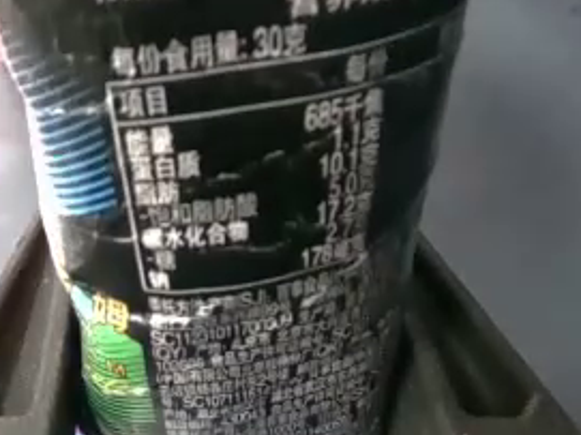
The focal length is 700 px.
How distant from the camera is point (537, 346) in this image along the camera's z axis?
26.1 centimetres

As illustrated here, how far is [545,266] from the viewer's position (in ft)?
0.932

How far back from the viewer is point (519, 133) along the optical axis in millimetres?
334

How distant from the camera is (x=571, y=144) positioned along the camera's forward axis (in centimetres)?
32.8

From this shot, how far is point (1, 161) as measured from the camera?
31.4 centimetres

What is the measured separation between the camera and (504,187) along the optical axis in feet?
1.026

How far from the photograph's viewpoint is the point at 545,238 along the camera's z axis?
0.964ft

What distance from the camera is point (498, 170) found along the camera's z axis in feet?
1.049

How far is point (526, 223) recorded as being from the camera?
11.78 inches
